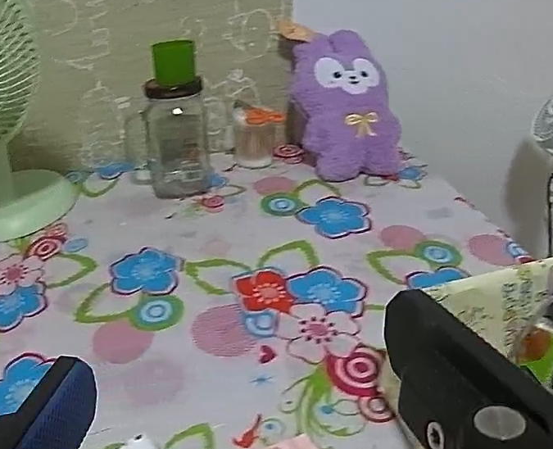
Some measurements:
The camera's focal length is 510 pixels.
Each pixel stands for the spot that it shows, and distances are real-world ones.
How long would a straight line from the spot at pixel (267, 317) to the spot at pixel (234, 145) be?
about 34.2 cm
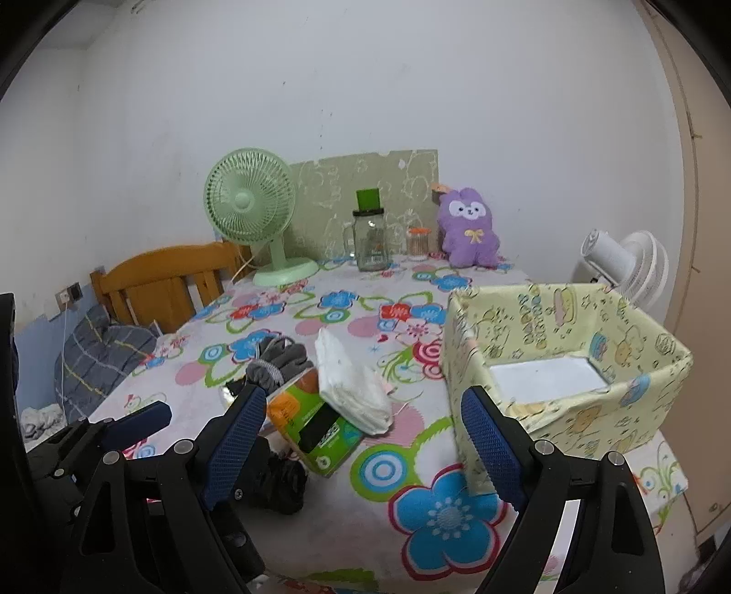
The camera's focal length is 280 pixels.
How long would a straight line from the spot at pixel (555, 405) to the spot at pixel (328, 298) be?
about 46.0 cm
